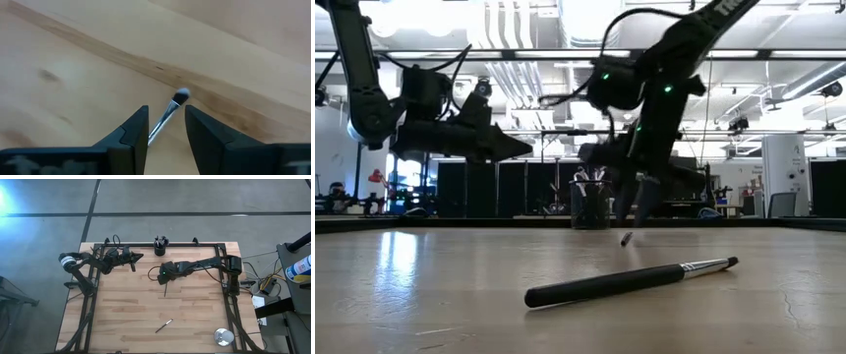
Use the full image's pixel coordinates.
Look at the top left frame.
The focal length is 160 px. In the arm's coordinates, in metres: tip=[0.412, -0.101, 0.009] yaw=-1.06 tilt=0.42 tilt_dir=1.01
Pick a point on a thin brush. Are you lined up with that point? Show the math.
Thin brush: at (171, 109)
Going straight down, the gripper lands at: (171, 109)
Gap right in the image ≈ -0.001 m
Gap up in the image ≈ 0.000 m
Image right, in the arm's axes = (cos(yaw), sin(yaw)) = (cos(-1.06), sin(-1.06)) = (0.489, -0.872)
Image up, in the arm's axes = (-sin(yaw), cos(yaw)) = (0.872, 0.489)
Move = gap right × image right + gap up × image up = -0.001 × (0.489, -0.872) + 0.000 × (0.872, 0.489) = (0.000, 0.001) m
Goal = tip + move = (0.412, -0.101) + (0.000, 0.001) = (0.412, -0.100) m
Length of the move = √(0.000² + 0.001²) = 0.001 m
Lined up (within 0.02 m)? 0.001 < 0.02, so yes
